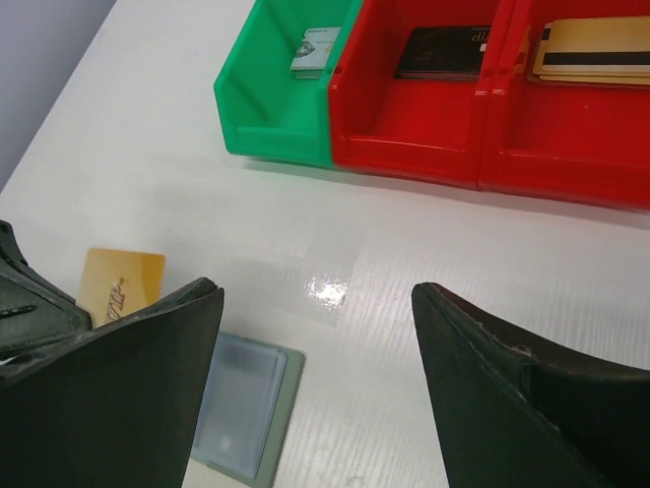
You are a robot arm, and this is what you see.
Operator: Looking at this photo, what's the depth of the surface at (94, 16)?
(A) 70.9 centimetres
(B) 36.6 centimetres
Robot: A
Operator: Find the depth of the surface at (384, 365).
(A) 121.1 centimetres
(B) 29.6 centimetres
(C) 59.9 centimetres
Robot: B
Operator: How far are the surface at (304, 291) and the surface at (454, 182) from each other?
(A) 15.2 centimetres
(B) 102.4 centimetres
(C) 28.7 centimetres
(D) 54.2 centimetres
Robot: A
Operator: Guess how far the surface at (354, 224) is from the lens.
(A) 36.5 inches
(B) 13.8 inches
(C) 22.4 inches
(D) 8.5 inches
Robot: B
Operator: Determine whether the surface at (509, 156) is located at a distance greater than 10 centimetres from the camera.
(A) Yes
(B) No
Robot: A
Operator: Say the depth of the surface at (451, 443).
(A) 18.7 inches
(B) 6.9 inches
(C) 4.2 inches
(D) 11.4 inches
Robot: C
